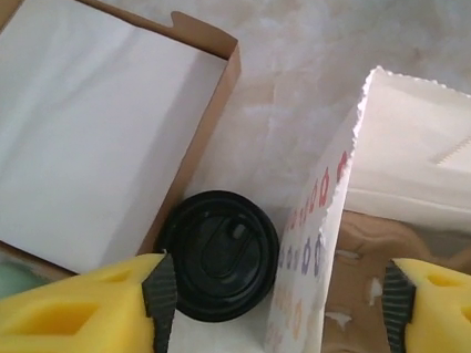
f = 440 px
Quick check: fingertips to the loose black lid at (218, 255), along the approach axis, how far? about 17.5 cm
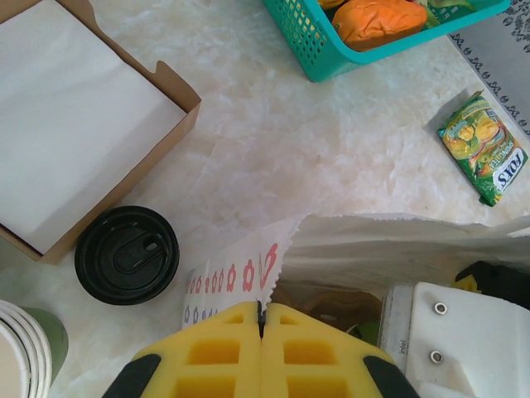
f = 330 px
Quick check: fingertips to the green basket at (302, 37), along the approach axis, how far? about 39.0 cm
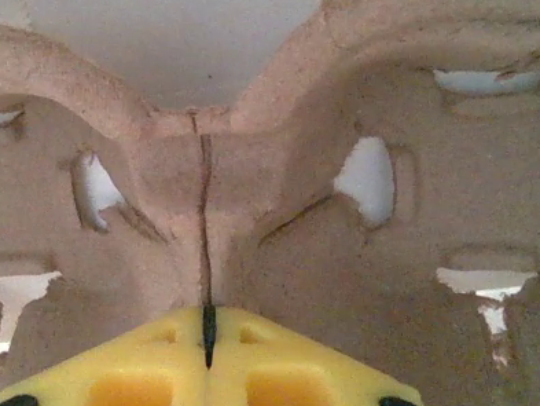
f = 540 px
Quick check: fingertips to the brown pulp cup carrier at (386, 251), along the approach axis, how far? about 2.2 cm
